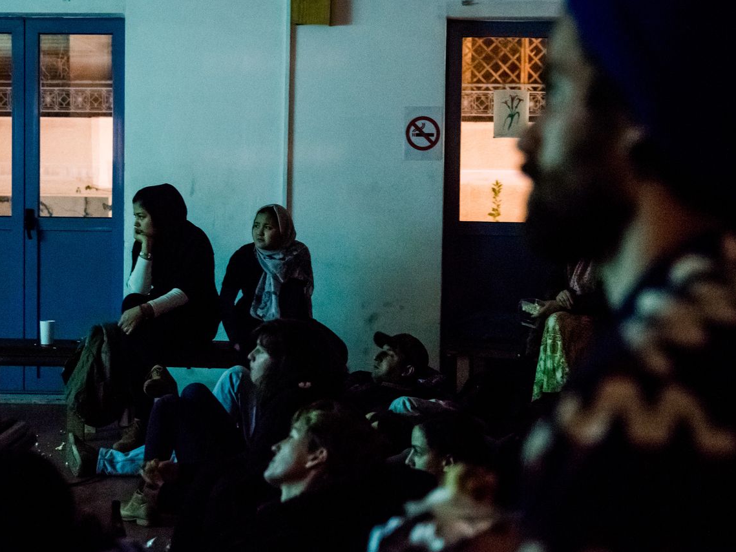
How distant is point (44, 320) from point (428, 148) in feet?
9.43

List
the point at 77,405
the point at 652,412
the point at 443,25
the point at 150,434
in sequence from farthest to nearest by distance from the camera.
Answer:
the point at 443,25, the point at 77,405, the point at 150,434, the point at 652,412

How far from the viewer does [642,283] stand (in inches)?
32.0

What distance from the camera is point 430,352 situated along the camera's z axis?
6.24 metres

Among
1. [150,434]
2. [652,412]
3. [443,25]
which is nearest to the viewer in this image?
[652,412]

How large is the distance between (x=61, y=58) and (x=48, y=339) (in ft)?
6.97

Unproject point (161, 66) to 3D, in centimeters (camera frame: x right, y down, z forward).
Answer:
(-138, -140, 611)

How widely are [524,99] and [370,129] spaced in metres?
1.05

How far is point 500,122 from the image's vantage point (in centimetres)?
623

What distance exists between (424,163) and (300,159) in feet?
2.72

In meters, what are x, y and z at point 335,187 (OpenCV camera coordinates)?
(-0.22, -0.59, 6.17)

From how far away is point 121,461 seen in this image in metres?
4.65

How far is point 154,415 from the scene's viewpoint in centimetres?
392

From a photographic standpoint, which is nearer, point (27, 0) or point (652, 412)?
point (652, 412)

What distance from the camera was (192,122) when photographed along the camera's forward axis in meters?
6.14

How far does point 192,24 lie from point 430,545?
18.7 ft

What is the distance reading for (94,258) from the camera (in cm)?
631

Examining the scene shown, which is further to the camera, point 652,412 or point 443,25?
point 443,25

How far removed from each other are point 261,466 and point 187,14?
407 centimetres

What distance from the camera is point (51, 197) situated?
6293 millimetres

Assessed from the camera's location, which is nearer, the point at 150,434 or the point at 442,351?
the point at 150,434

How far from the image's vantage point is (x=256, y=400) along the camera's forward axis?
3.75 m

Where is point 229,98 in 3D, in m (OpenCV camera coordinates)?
(-0.93, -1.19, 6.14)
